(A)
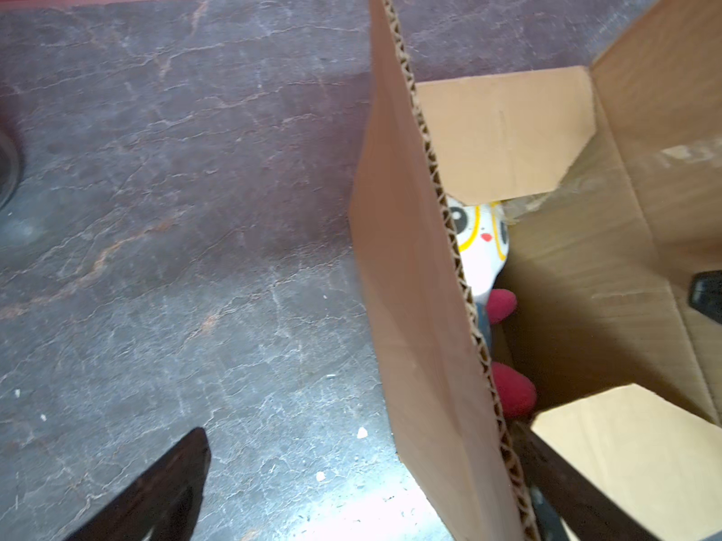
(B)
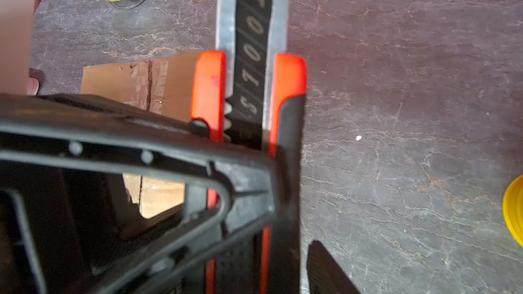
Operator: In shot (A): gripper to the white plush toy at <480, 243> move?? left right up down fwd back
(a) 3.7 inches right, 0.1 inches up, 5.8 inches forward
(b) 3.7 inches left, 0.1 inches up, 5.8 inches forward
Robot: (a) 3.7 inches right, 0.1 inches up, 5.8 inches forward
